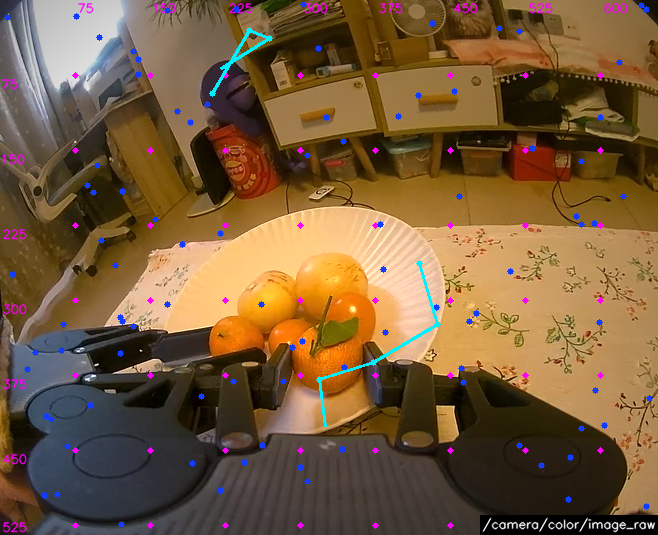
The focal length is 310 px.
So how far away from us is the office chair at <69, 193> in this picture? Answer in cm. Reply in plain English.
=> 112.3cm, roughly.
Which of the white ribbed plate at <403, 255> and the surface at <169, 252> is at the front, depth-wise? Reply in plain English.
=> The white ribbed plate at <403, 255>, it seems.
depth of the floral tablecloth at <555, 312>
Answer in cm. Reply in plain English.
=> About 17.3cm.
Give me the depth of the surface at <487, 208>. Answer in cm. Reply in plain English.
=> It's about 79.0cm away.
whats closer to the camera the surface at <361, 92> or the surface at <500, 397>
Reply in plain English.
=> Pretty sure it's the surface at <500, 397>.
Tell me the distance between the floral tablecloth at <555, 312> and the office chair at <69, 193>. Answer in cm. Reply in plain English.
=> Estimated: 183.5cm.
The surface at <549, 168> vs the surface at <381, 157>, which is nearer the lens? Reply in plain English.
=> The surface at <549, 168> is nearer.
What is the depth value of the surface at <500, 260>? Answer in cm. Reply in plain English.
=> The depth is 22.3cm.
